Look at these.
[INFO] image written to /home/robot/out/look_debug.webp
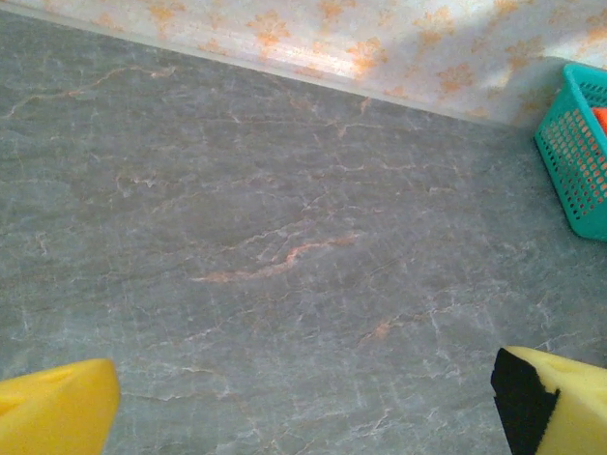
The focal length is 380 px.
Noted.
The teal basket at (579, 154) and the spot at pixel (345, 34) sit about thirty-five centimetres from each other.
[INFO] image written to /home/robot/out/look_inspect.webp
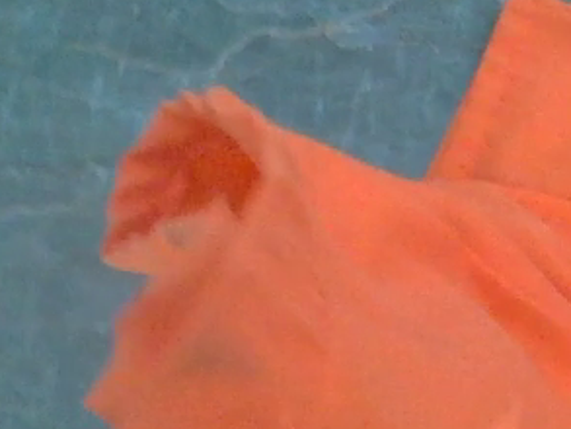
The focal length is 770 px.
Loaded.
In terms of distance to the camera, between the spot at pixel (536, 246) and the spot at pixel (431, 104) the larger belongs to the spot at pixel (431, 104).
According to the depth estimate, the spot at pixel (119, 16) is forty-three centimetres from the camera.
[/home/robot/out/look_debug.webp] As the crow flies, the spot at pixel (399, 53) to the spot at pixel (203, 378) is forty-nine centimetres.
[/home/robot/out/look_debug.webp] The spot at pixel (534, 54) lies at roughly fifty-four centimetres from the camera.
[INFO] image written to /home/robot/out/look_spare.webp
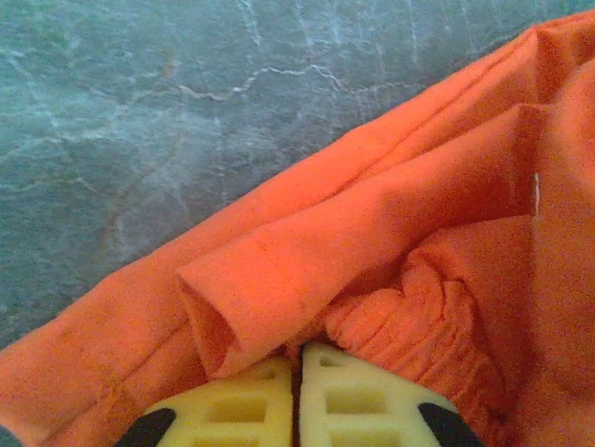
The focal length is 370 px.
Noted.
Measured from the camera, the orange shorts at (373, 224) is nine centimetres away.
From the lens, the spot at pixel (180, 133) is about eight centimetres away.
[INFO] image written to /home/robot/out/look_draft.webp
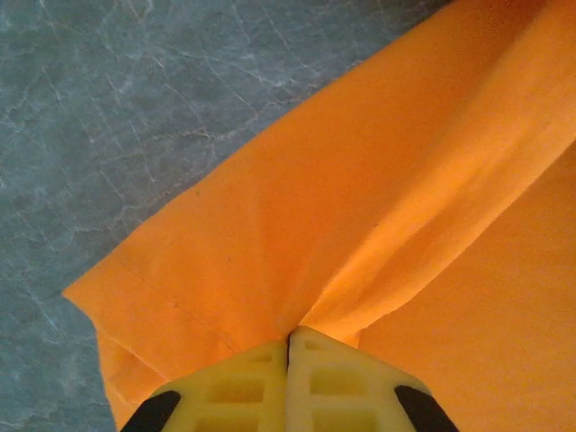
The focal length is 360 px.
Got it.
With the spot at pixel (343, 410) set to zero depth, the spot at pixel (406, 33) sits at four centimetres.
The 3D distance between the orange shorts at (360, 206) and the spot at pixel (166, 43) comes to eight centimetres.
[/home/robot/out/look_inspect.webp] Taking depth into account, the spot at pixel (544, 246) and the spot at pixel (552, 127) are eight centimetres apart.
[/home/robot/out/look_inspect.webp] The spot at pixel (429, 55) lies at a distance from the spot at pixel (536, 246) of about thirteen centimetres.
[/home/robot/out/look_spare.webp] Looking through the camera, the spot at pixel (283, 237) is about eight centimetres away.
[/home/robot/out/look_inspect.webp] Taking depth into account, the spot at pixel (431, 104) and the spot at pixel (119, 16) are seventeen centimetres apart.
